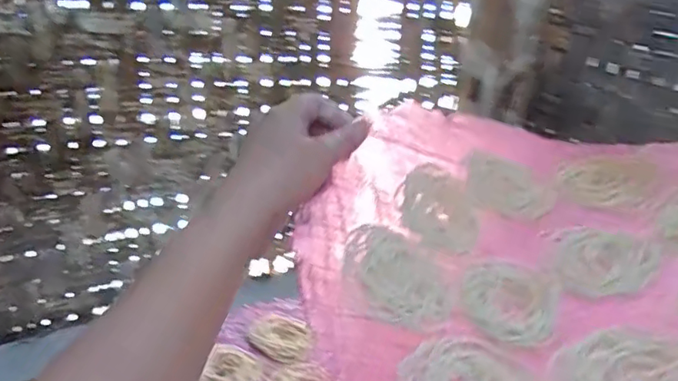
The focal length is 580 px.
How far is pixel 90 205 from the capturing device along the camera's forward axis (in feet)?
2.549

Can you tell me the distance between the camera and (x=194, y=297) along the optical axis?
0.310 m

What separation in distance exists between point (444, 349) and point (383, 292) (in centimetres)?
4.8

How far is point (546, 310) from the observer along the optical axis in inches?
14.30

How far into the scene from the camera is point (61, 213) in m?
0.756

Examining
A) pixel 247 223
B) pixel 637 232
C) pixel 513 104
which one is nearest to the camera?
pixel 247 223

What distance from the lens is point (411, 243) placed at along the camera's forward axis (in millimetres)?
390

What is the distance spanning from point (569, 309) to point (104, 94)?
1.991 ft

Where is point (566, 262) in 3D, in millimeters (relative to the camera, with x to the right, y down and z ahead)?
(156, 49, 398)

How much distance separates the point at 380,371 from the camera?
1.041 ft

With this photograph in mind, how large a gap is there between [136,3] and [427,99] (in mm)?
480

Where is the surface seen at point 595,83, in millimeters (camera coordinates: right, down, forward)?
(384, -161, 869)

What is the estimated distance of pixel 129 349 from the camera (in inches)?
11.52

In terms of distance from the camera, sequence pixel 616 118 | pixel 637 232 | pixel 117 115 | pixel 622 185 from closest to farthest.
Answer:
pixel 637 232, pixel 622 185, pixel 117 115, pixel 616 118

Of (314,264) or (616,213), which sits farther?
(616,213)

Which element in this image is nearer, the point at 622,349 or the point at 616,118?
the point at 622,349

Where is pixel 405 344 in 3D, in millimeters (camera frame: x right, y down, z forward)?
(38, 89, 333)

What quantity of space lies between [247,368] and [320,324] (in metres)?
0.302

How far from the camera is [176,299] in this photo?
0.306 metres

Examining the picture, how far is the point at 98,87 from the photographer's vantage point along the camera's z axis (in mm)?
721

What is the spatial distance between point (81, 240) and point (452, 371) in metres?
0.604

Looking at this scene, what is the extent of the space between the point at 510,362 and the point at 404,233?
0.348 ft

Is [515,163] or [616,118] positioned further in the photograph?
[616,118]
